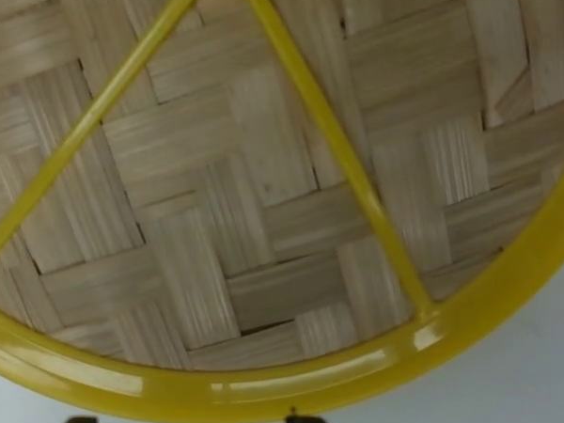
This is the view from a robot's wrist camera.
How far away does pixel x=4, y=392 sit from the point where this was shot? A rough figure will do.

9 inches

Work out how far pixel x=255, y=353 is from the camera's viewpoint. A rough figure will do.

8 inches

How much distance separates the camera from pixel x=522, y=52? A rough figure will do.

8 inches

